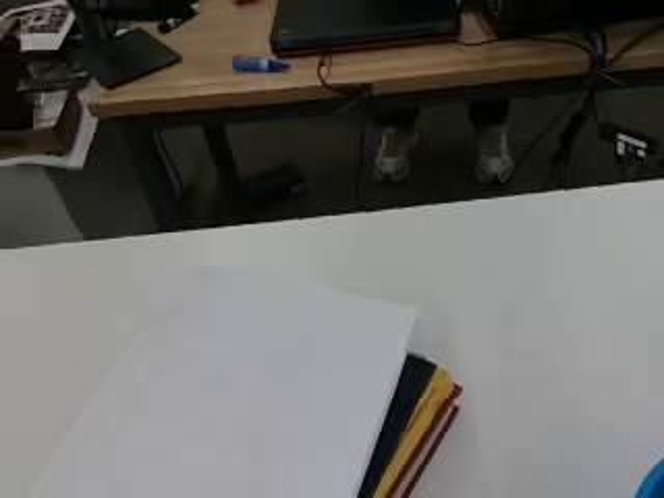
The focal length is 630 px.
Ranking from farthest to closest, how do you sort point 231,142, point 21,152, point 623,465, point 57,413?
1. point 231,142
2. point 21,152
3. point 57,413
4. point 623,465

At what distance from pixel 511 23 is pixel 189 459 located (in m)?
1.018

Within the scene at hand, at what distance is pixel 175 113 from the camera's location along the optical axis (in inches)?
47.44

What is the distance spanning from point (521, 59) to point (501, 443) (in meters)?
0.824

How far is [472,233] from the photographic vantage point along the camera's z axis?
0.668 m

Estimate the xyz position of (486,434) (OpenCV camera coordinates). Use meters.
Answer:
(0.122, 0.150, 0.510)

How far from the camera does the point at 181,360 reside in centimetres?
46.0

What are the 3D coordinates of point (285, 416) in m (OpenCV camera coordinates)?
(-0.033, 0.111, 0.420)

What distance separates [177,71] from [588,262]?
909 millimetres

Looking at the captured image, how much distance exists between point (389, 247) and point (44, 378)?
14.13 inches

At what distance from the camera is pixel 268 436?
41.2 cm

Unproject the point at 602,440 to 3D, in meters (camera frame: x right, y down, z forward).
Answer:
(0.209, 0.150, 0.496)

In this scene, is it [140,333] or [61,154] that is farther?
[61,154]

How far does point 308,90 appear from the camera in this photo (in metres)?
1.157

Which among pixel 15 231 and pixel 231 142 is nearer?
pixel 15 231

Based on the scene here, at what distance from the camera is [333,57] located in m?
1.214

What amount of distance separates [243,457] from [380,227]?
34.4 cm

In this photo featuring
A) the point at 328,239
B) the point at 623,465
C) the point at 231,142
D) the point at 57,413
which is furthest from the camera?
the point at 231,142

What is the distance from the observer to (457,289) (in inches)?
24.30

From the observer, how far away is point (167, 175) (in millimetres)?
1368

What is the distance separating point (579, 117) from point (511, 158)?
0.987m

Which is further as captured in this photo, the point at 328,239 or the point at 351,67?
the point at 351,67

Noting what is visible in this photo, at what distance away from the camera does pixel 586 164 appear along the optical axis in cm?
201.0
